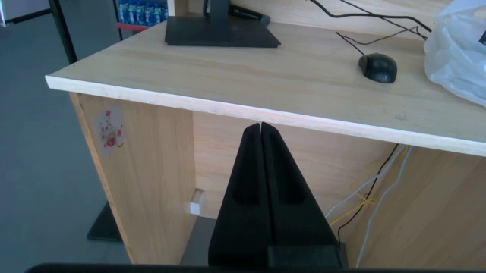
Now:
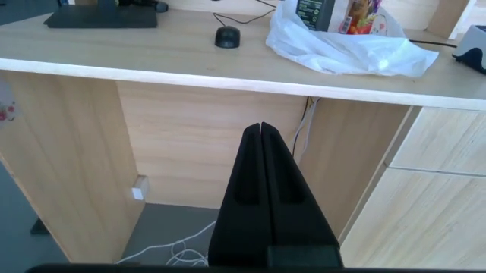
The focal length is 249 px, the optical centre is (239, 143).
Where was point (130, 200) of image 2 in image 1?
[187, 215]
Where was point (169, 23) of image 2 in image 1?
[286, 42]
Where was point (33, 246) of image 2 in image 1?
[87, 255]
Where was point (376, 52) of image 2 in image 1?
out of view
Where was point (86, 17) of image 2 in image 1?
[199, 32]
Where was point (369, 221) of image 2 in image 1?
out of view
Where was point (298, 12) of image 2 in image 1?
[483, 44]
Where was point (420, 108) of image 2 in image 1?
out of view
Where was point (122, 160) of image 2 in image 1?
[187, 176]
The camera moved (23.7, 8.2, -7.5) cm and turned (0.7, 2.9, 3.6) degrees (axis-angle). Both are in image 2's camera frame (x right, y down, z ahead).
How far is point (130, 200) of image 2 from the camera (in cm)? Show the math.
Same point in image 1: (187, 215)
Lens distortion: small
With the camera's turn undone = (187, 215) rotated by (-0.7, -2.9, -3.6) degrees = (178, 223)
Parallax in x = 178 - 130 = 48 px
Pixels from centre = 178 - 239 = -61 px
Depth = (focal length · move right - pixels from centre · move ahead) / parallax = (249 · 23.7 - (-61) · (-7.5)) / 48 = (5901.3 - 457.5) / 48 = 5443.8 / 48 = 113.4 cm
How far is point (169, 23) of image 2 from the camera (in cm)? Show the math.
Same point in image 1: (286, 42)
Lens distortion: small
With the camera's turn undone = (286, 42) rotated by (-0.7, -2.9, -3.6) degrees = (267, 44)
Parallax in x = 267 - 169 = 98 px
Pixels from centre = 267 - 239 = 28 px
Depth = (focal length · move right - pixels from centre · move ahead) / parallax = (249 · 23.7 - 28 · (-7.5)) / 98 = (5901.3 - (-210)) / 98 = 6111.3 / 98 = 62.4 cm
